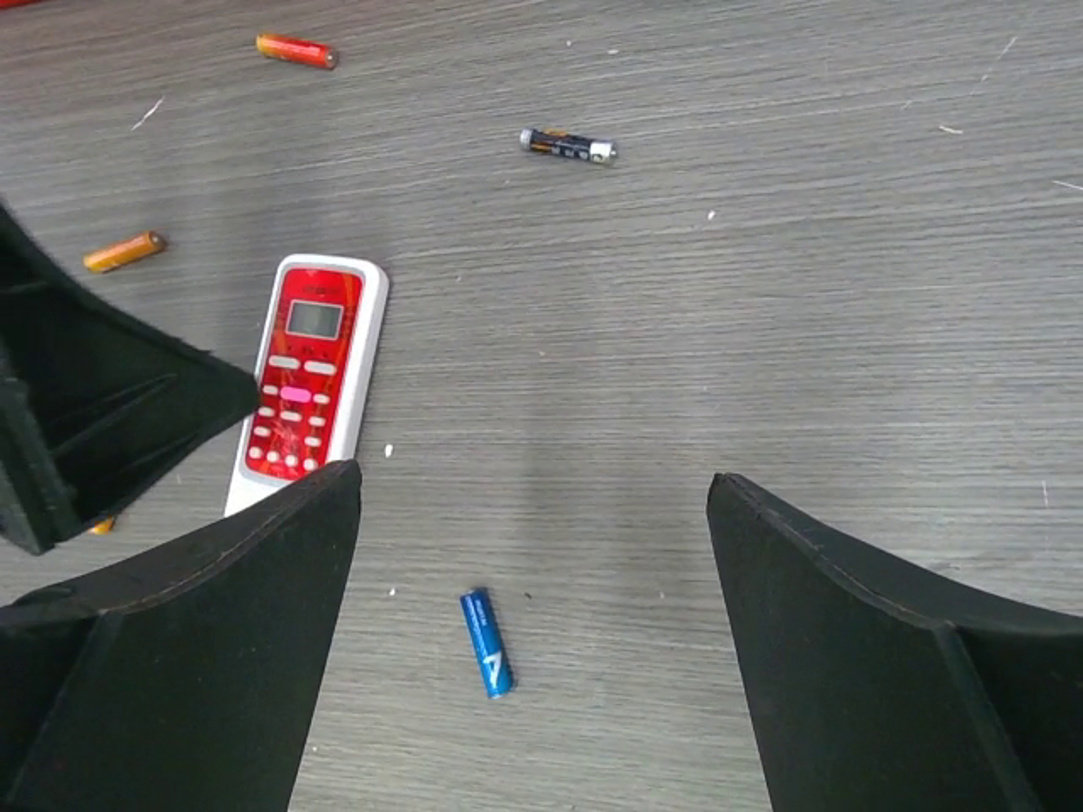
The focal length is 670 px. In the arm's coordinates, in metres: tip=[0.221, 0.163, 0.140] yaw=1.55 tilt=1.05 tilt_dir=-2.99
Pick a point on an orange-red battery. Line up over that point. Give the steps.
Orange-red battery: at (276, 46)
Spot straight below the gripper: (625, 495)
Gap right in the picture: about -0.171 m
Gap up in the picture: about 0.223 m
Picture right, in the arm's axes = (cos(yaw), sin(yaw)) = (cos(1.55), sin(1.55)) = (0.021, 1.000)
Picture up, in the arm's axes = (-sin(yaw), cos(yaw)) = (-1.000, 0.021)
Move = gap right * picture right + gap up * picture up = -0.171 * (0.021, 1.000) + 0.223 * (-1.000, 0.021) = (-0.227, -0.166) m
Goal = tip + move = (0.221, 0.163) + (-0.227, -0.166) = (-0.006, -0.003) m
Length of the move = sqrt((-0.227)^2 + (-0.166)^2) = 0.281 m
Already lined up (within 0.02 m)? 0.281 >= 0.02, so no
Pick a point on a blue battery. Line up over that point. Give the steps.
Blue battery: at (476, 604)
Spot straight below the gripper: (625, 495)
Gap right in the picture: about -0.060 m
Gap up in the picture: about -0.044 m
Picture right, in the arm's axes = (cos(yaw), sin(yaw)) = (cos(1.55), sin(1.55)) = (0.021, 1.000)
Picture up, in the arm's axes = (-sin(yaw), cos(yaw)) = (-1.000, 0.021)
Move = gap right * picture right + gap up * picture up = -0.060 * (0.021, 1.000) + (-0.044) * (-1.000, 0.021) = (0.043, -0.061) m
Goal = tip + move = (0.221, 0.163) + (0.043, -0.061) = (0.264, 0.102) m
Length of the move = sqrt(0.043^2 + (-0.061)^2) = 0.075 m
Already lined up (within 0.02 m)? 0.075 >= 0.02, so no
